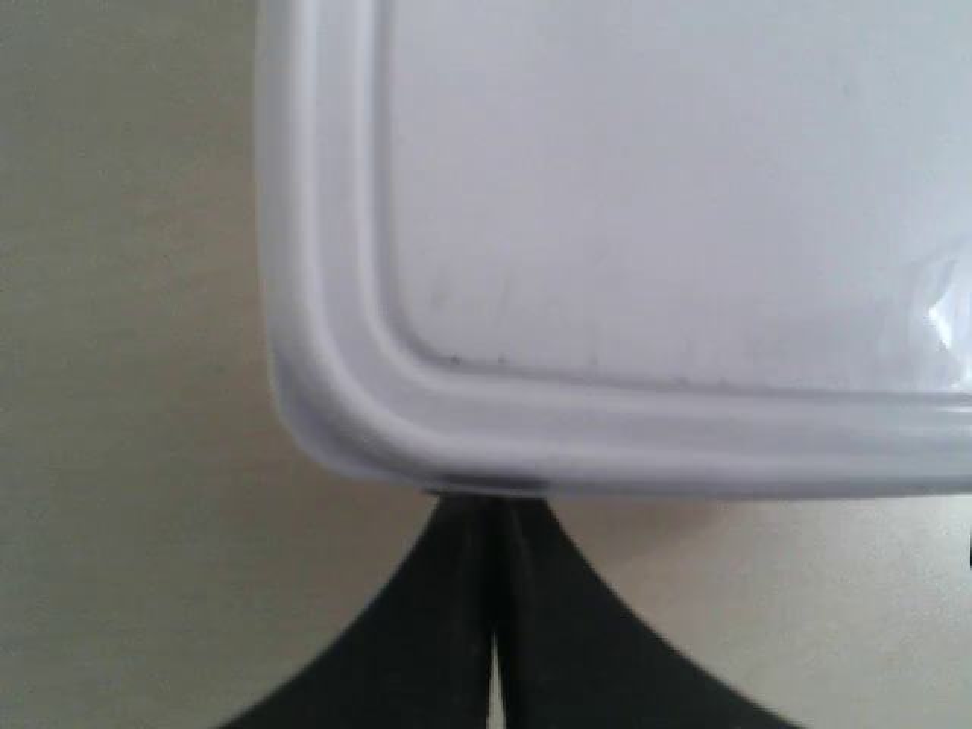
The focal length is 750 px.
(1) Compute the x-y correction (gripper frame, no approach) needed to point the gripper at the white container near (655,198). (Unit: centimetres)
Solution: Shift 3.9 centimetres to the right and 3.9 centimetres up.
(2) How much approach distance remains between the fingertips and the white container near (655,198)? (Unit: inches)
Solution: Approximately 3.1 inches.
